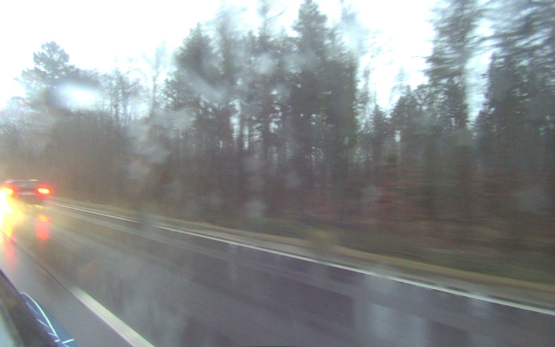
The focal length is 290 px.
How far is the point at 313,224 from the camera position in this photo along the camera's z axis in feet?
63.7

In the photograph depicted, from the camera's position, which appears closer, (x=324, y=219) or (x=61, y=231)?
(x=61, y=231)

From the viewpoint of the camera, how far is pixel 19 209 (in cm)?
1320

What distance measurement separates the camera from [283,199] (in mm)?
15729

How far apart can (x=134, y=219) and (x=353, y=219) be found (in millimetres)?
18689

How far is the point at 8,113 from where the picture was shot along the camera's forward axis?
54560 mm

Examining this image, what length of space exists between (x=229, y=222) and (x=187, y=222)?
7.97ft

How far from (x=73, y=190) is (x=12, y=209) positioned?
28691 millimetres

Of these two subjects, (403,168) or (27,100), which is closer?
(403,168)

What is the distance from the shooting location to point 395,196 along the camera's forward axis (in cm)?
1741

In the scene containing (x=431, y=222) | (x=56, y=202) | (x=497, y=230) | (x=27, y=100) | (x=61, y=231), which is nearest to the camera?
(x=61, y=231)

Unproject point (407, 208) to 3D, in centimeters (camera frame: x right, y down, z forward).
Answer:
(811, 210, 1749)

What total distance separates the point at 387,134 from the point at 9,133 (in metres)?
64.8

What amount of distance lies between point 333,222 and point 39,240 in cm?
1859

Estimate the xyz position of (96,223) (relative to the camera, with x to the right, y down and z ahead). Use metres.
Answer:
(-6.37, 1.77, 10.40)

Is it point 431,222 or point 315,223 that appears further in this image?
point 431,222

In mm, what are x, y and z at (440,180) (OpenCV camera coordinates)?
(10155, 447, 17508)

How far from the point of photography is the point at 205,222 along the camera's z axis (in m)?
16.2

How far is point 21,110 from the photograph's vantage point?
5398cm

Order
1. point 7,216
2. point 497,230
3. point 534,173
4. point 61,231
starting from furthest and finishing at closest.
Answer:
point 497,230 > point 7,216 > point 534,173 > point 61,231

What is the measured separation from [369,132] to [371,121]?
21.1 inches

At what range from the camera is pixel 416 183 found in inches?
702

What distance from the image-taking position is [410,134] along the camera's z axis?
57.1 feet
